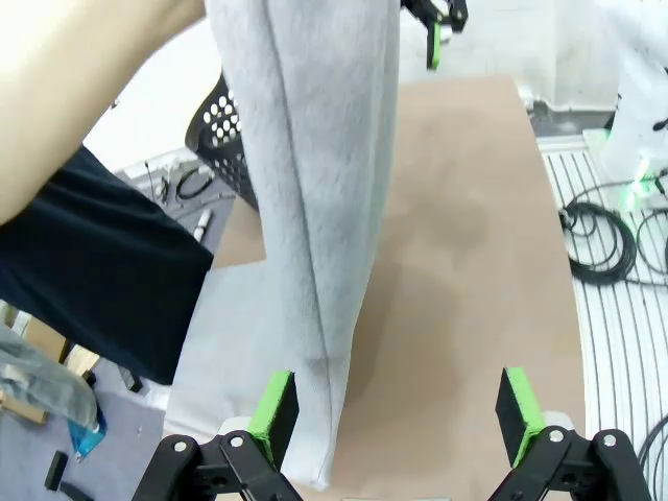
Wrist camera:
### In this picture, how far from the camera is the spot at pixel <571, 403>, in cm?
Approximately 35.8 centimeters

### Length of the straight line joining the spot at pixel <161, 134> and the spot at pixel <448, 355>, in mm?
Approximately 1099 millimeters

